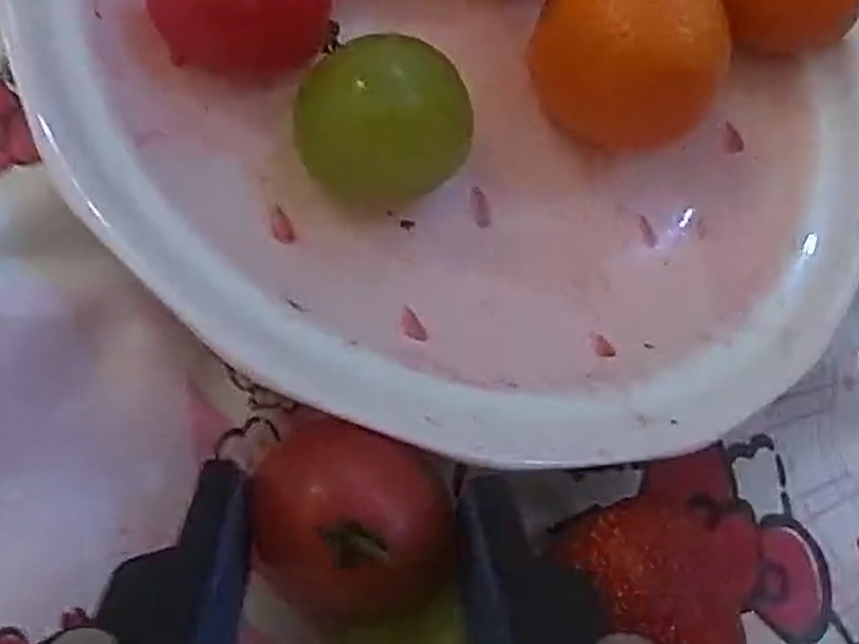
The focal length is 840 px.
> Does the green grape @ (x=380, y=113) fit in 10 mm of space side to side? Write 1 for yes and 0 for no.
0
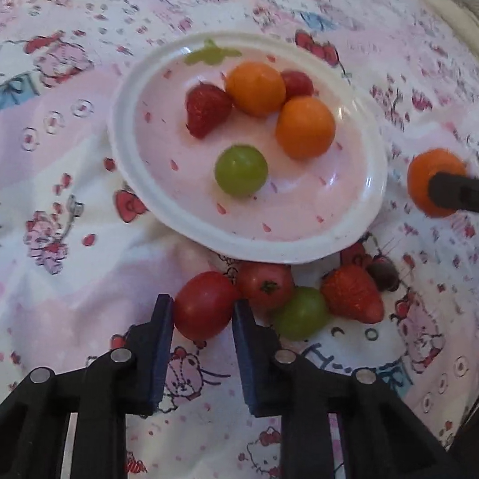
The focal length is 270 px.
> Does the red tomato @ (x=203, y=306) fit in 16 mm of space side to side? Write 1 for yes and 0 for no.
0
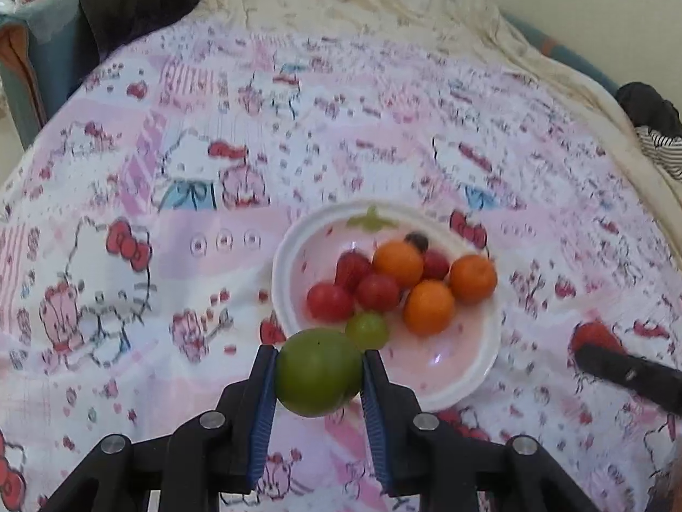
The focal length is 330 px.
> Does the green fruit @ (x=319, y=366) fit in 70 mm of space side to side? Write 1 for yes and 0 for no.
1
